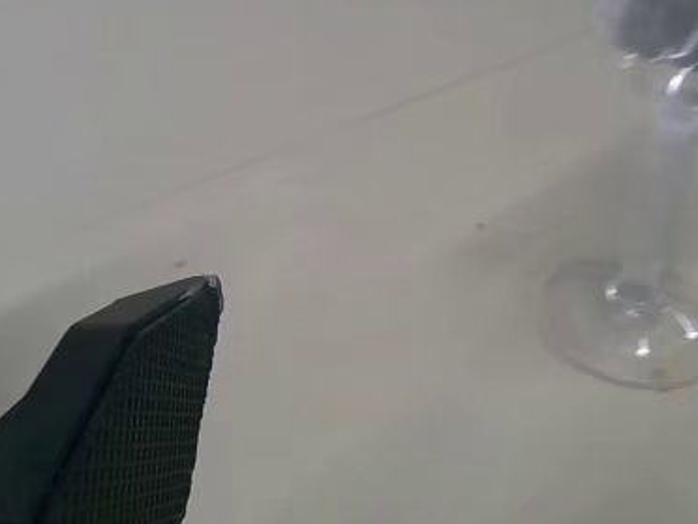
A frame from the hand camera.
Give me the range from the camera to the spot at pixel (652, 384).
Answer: 22.9cm.
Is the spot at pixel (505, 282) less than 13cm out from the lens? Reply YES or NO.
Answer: NO.
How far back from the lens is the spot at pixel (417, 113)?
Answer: 37.7cm.
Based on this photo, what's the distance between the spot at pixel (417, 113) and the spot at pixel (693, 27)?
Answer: 20.9cm.
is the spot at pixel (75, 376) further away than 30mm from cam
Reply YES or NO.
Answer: YES.
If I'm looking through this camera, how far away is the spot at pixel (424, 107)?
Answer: 38.2cm.
